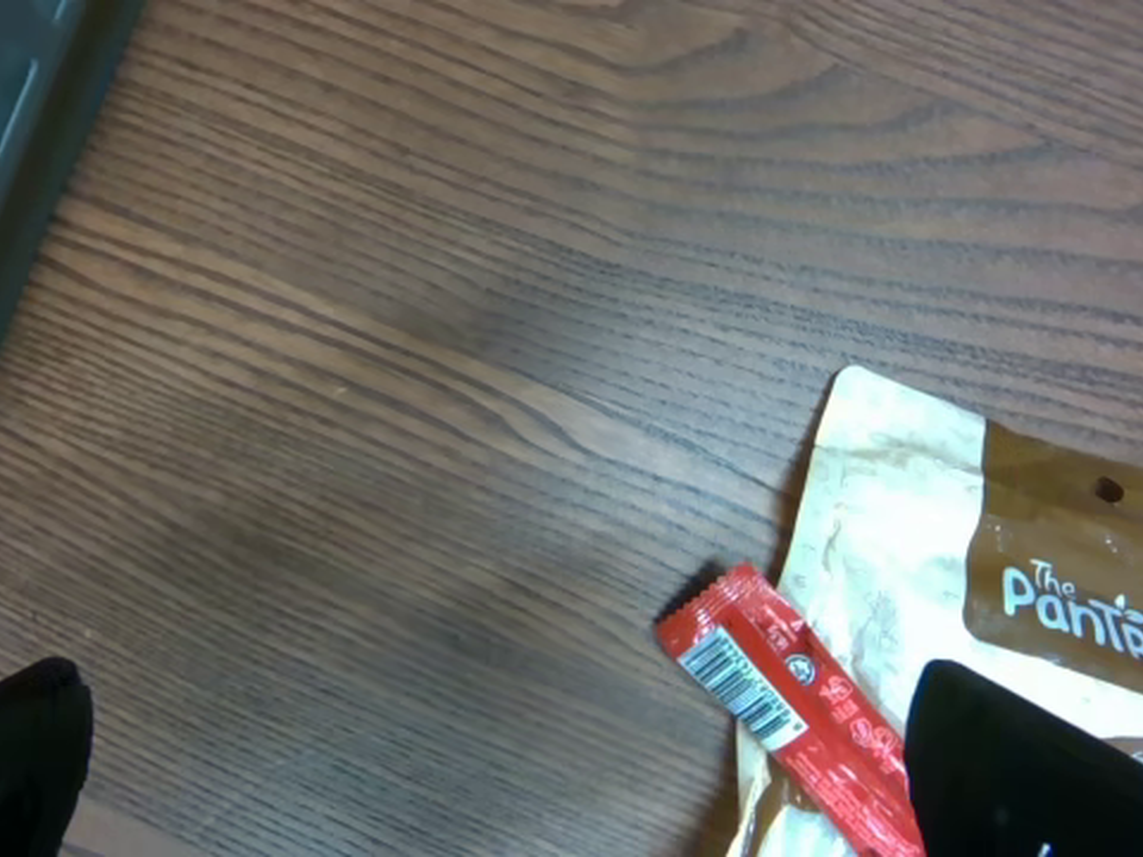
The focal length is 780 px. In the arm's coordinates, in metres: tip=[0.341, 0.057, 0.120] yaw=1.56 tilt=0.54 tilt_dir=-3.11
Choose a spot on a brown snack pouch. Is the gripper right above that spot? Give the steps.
Brown snack pouch: pixel (1034, 560)
Where the gripper would land: (498, 584)
Error right in the image ≈ 0.140 m
Error up in the image ≈ 0.009 m
Image right, in the arm's axes = (cos(yaw), sin(yaw)) = (cos(1.56), sin(1.56)) = (0.011, 1.000)
Image up, in the arm's axes = (-sin(yaw), cos(yaw)) = (-1.000, 0.011)
Move = error right × image right + error up × image up = 0.140 × (0.011, 1.000) + 0.009 × (-1.000, 0.011) = (-0.007, 0.140) m
New position = tip + move = (0.341, 0.057) + (-0.007, 0.140) = (0.334, 0.197) m
Distance to move = √((-0.007)² + 0.140²) = 0.140 m
Lined up (within 0.02 m)? 0.140 ≥ 0.02, so no
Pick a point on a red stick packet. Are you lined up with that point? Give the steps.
Red stick packet: pixel (736, 639)
Where the gripper would land: (498, 584)
Error right in the image ≈ 0.064 m
Error up in the image ≈ -0.012 m
Image right, in the arm's axes = (cos(yaw), sin(yaw)) = (cos(1.56), sin(1.56)) = (0.011, 1.000)
Image up, in the arm's axes = (-sin(yaw), cos(yaw)) = (-1.000, 0.011)
Move = error right × image right + error up × image up = 0.064 × (0.011, 1.000) + (-0.012) × (-1.000, 0.011) = (0.013, 0.064) m
New position = tip + move = (0.341, 0.057) + (0.013, 0.064) = (0.354, 0.121) m
Distance to move = √(0.013² + 0.064²) = 0.065 m
Lined up (within 0.02 m)? 0.065 ≥ 0.02, so no
